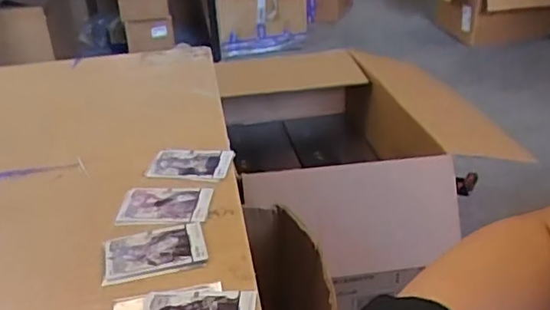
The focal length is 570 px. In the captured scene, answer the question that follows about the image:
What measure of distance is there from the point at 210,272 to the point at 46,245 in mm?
184

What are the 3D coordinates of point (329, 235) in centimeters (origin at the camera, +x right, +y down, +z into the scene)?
(10.2, 15.2, 107.8)

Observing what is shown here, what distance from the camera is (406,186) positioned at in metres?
1.069

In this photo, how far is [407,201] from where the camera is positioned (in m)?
1.076

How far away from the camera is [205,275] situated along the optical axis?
1.801 ft

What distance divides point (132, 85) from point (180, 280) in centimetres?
50.2

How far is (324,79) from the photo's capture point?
141.8 cm

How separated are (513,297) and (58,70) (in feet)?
2.973

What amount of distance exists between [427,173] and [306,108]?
62.3 centimetres

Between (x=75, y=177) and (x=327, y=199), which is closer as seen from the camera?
(x=75, y=177)

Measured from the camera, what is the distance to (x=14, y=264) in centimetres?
58.3

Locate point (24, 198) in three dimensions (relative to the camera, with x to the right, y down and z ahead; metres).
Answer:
(-0.294, 0.051, 0.674)

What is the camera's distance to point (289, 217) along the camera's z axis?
3.082ft

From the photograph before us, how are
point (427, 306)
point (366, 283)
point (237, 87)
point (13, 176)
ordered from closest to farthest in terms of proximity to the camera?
point (427, 306) < point (13, 176) < point (366, 283) < point (237, 87)

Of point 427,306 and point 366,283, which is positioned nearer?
point 427,306

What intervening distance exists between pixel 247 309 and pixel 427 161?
2.118 feet

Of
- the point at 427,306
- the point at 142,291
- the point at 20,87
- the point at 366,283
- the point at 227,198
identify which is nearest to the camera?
the point at 427,306

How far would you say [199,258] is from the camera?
0.571 metres

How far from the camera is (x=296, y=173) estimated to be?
3.390 feet

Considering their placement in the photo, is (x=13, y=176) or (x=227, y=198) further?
(x=13, y=176)

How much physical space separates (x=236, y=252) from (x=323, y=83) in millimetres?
922

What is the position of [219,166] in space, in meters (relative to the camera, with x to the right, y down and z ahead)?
(-0.070, 0.015, 0.719)

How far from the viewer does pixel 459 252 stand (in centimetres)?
32.5
